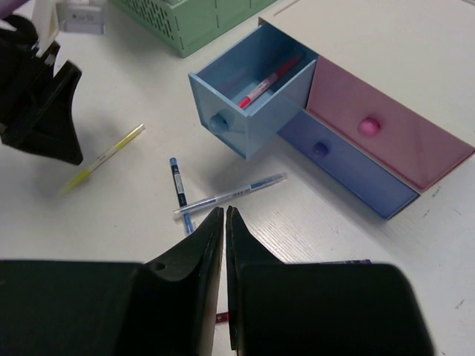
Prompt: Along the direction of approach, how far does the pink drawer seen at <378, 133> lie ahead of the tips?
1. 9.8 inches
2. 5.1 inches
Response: 2

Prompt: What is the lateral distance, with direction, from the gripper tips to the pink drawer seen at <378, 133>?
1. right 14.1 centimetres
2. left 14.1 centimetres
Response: 1

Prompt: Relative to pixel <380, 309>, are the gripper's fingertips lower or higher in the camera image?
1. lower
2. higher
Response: 2

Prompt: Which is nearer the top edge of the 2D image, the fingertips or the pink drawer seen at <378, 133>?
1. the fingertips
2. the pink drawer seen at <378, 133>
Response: 2

